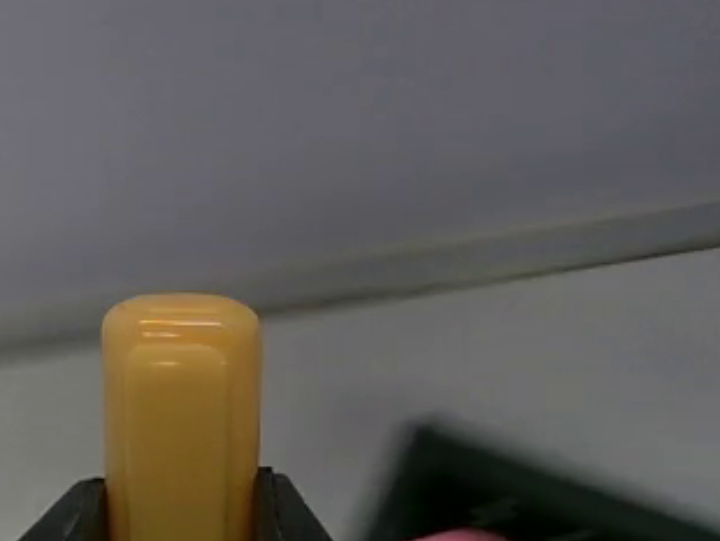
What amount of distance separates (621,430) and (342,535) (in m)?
0.140

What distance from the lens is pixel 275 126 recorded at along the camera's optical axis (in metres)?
0.453

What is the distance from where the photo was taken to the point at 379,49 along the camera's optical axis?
0.425 m

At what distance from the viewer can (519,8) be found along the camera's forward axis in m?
0.417

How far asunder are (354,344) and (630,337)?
136 millimetres

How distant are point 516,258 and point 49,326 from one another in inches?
10.70

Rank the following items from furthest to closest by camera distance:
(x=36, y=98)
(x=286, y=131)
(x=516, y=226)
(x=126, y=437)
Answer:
(x=516, y=226) > (x=286, y=131) > (x=36, y=98) > (x=126, y=437)

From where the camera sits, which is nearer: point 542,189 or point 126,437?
point 126,437

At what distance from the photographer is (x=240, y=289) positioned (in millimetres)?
533

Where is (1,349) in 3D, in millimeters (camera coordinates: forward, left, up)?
(523, 213, -46)

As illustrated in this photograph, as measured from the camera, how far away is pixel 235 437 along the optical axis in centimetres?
13.3

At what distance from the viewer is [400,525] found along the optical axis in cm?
30.2

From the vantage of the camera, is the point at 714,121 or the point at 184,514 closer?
the point at 184,514

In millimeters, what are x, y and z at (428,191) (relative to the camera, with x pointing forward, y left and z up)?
(504, -34, 41)

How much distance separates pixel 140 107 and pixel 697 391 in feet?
0.967

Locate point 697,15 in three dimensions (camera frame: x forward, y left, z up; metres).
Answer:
(0.433, -0.142, 0.107)

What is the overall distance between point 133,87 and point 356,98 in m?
0.104

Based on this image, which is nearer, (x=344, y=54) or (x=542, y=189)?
(x=344, y=54)

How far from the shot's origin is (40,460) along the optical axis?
1.538 ft

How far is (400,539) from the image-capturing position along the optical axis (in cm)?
30.0

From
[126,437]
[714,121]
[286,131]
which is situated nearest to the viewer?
[126,437]

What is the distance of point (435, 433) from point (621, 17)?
8.40 inches

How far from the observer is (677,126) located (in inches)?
19.22
